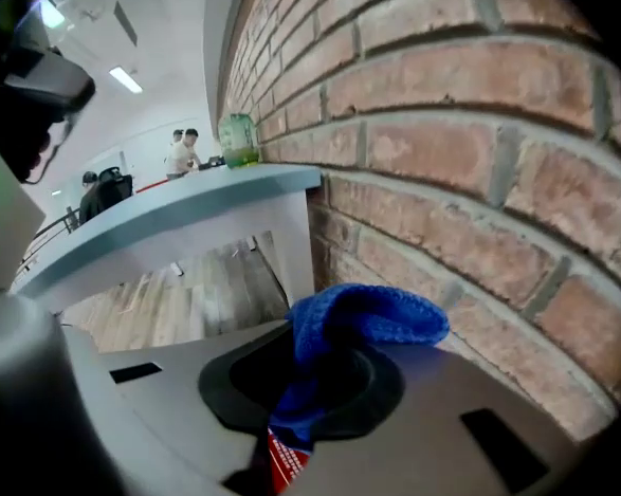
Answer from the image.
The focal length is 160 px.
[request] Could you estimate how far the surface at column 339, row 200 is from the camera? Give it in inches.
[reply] 8.1 in
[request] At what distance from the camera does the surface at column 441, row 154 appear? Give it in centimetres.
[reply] 8.4 cm
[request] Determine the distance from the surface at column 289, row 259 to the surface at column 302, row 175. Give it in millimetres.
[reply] 136 mm
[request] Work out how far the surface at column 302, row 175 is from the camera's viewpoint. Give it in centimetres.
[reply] 19.2 cm
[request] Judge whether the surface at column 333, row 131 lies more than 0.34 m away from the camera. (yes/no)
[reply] no
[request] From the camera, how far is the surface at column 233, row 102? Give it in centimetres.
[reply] 61.7 cm
